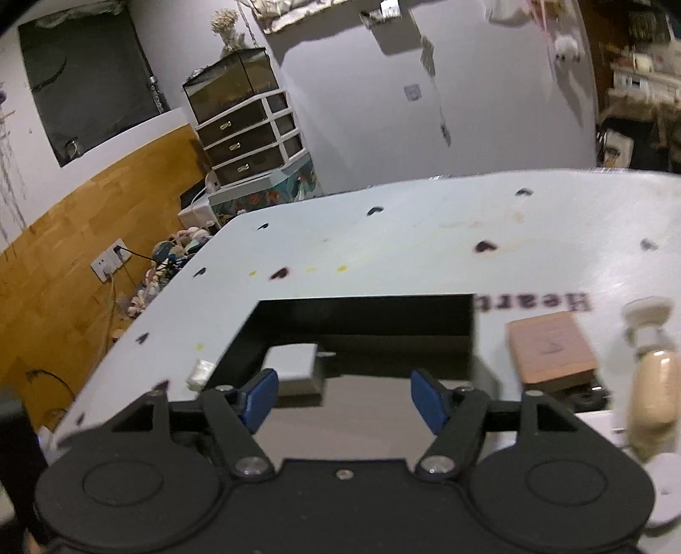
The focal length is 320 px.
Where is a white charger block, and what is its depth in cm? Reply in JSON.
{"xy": [296, 364], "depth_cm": 26.6}
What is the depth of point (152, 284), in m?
0.96
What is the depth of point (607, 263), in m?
0.27
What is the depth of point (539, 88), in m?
0.74
